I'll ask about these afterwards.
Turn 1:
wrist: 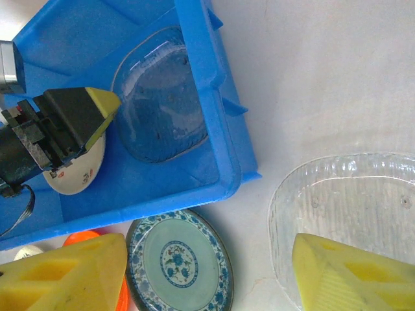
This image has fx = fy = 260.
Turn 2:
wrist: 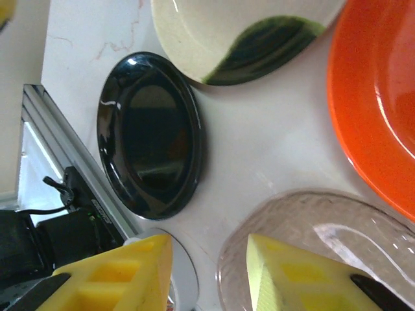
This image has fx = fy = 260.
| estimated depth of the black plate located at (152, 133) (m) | 0.233 |
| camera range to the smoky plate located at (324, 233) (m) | 0.153 |
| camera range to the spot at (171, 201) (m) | 0.215 |
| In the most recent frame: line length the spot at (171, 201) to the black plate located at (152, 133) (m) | 0.065 |
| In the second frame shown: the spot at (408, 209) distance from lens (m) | 0.111 |
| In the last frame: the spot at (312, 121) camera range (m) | 0.149 |
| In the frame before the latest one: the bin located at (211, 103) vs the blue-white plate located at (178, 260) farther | blue-white plate |
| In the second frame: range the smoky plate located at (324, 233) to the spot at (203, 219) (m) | 0.098 |
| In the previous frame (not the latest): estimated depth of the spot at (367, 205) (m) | 0.207 |
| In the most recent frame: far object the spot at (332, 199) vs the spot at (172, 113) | spot at (172, 113) |
